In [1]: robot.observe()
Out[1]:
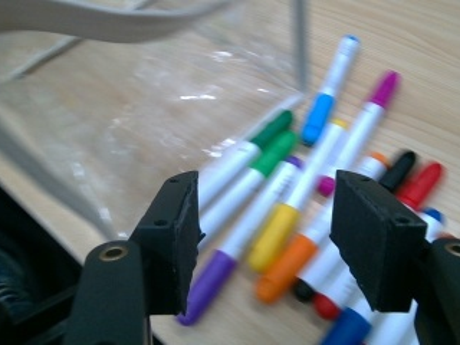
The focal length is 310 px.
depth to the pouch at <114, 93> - 12 inches
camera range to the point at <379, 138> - 10 inches
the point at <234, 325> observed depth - 7 inches
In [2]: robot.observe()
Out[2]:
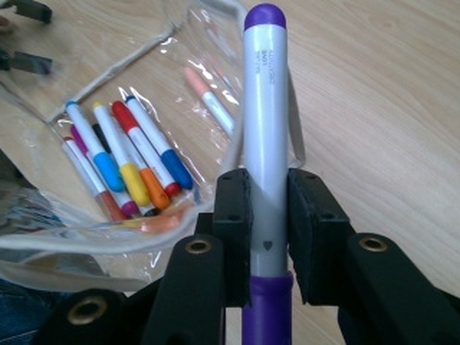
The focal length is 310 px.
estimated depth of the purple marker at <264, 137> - 4 inches
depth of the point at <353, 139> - 13 inches
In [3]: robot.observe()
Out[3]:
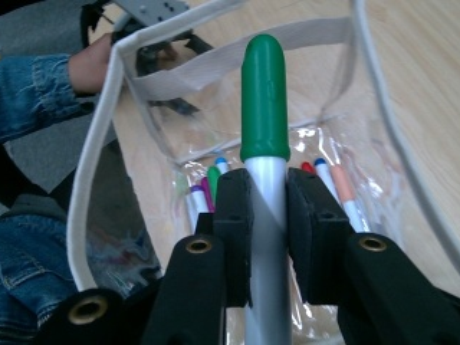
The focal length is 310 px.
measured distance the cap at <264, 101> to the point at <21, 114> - 16 inches
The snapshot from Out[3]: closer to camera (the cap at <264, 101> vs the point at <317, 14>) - the cap at <264, 101>
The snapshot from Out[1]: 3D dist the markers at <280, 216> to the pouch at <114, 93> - 8 inches
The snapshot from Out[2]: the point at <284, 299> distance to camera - 4 inches
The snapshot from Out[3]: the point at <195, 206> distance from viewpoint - 14 inches
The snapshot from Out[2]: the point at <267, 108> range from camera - 4 inches
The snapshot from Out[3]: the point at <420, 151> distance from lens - 14 inches
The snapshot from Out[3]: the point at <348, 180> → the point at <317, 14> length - 10 inches
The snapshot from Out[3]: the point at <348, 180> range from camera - 14 inches
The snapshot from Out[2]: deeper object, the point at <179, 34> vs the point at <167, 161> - the point at <179, 34>
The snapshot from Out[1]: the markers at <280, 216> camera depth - 8 inches
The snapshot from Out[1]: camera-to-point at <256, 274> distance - 8 inches
